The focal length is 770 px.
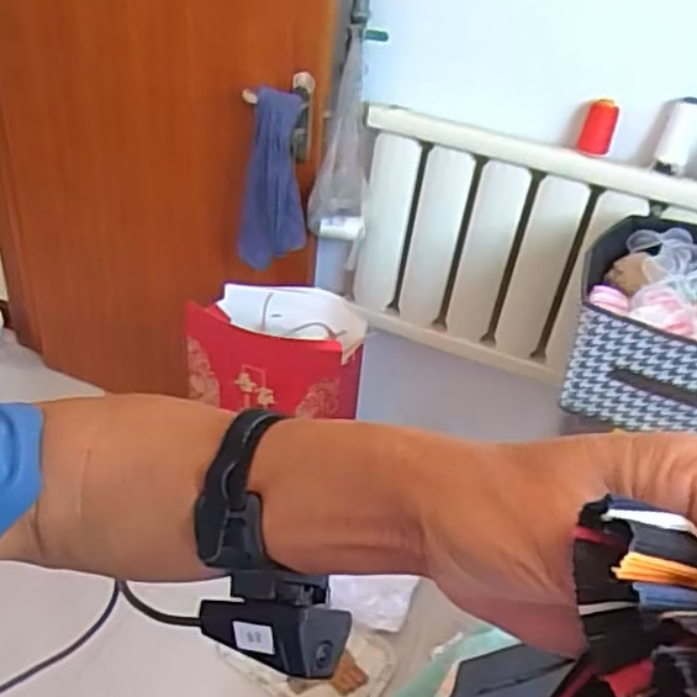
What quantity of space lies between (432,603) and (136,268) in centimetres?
122.8

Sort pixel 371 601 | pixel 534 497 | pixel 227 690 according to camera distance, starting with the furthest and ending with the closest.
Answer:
pixel 371 601
pixel 227 690
pixel 534 497

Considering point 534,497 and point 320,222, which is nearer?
point 534,497

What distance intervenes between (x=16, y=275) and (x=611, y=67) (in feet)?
5.853

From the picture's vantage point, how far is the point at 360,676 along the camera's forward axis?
1569 millimetres

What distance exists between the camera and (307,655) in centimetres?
32.2

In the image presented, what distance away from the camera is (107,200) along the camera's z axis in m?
2.091

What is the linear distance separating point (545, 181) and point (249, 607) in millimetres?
1305

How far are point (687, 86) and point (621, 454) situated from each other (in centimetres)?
130.7

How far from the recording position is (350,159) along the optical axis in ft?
5.113

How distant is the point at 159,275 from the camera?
217.9 centimetres

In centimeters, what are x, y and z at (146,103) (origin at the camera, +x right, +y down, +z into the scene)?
(-48.0, -58.1, 181.1)

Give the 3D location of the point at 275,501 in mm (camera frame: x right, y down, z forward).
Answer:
(-30, 63, 316)

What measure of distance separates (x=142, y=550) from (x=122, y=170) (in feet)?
5.919

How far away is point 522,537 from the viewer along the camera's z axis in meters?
0.225

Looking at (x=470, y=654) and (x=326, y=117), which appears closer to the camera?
(x=470, y=654)

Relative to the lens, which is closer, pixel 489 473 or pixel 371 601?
pixel 489 473

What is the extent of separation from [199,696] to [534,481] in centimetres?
145.8

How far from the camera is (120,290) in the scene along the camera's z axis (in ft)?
7.339

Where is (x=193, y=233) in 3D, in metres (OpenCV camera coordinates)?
(-0.419, -0.308, 2.054)

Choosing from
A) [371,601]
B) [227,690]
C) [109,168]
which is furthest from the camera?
[109,168]

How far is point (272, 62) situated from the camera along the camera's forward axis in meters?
1.594

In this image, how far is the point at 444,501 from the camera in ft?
0.834
